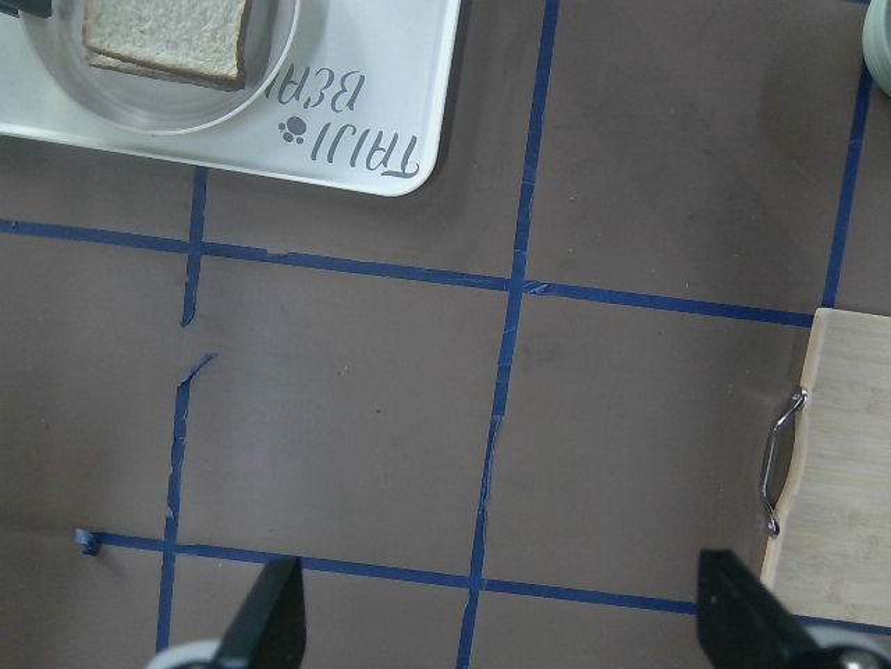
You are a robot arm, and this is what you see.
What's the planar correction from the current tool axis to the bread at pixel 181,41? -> 19.3 centimetres to the left, 23.0 centimetres up
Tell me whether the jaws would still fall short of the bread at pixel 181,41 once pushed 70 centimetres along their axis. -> no
